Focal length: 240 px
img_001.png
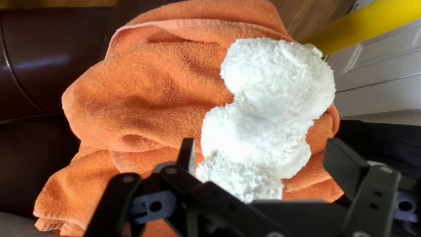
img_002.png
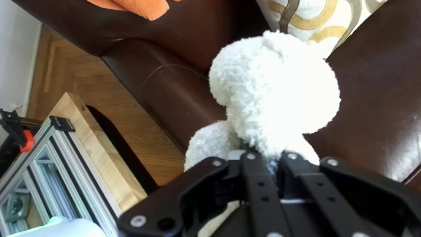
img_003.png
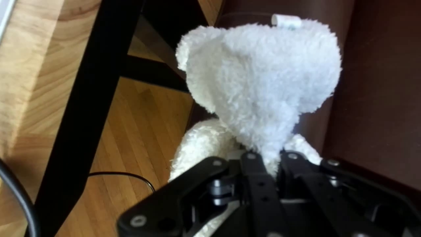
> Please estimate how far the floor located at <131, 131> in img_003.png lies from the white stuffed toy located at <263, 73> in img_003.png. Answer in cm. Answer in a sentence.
Between the floor located at <131, 131> in img_003.png and the white stuffed toy located at <263, 73> in img_003.png, the distance is 99.2 cm.
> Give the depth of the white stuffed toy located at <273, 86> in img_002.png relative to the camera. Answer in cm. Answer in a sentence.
The distance between the lens and the white stuffed toy located at <273, 86> in img_002.png is 13.4 cm.
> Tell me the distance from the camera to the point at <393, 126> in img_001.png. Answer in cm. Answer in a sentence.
The point at <393, 126> in img_001.png has a depth from the camera of 63.6 cm.
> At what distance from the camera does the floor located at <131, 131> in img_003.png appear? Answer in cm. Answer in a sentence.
As far as I can tell, the floor located at <131, 131> in img_003.png is 103.7 cm from the camera.
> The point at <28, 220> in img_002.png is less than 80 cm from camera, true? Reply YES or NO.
YES
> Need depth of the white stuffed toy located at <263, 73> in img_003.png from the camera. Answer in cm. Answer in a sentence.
Relative to the camera, the white stuffed toy located at <263, 73> in img_003.png sits at a depth of 12.1 cm.
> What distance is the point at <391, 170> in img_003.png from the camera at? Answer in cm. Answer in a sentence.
Seen from the camera, the point at <391, 170> in img_003.png lies at a depth of 31.7 cm.
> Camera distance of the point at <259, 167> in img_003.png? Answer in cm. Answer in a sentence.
The point at <259, 167> in img_003.png appears at a camera distance of 11.6 cm.
